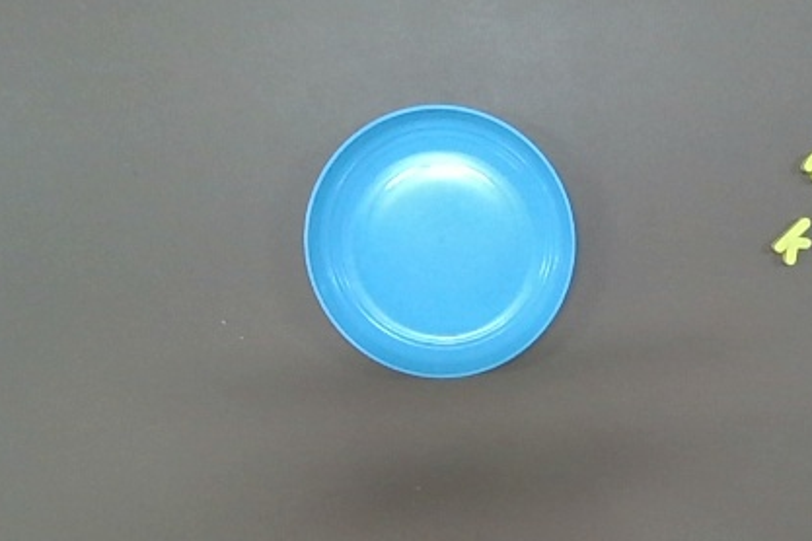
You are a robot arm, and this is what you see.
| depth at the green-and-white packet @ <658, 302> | no green-and-white packet in view |
| pixel of the blue plate | <442, 242> |
